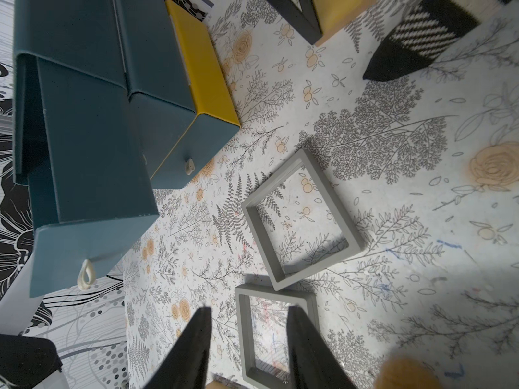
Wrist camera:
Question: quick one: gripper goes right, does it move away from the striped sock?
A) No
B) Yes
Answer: A

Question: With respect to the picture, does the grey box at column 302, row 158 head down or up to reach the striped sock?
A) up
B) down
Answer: A

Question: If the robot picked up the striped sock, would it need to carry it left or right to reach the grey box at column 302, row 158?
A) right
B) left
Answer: B

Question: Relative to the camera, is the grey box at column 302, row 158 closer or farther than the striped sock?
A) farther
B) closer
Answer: A

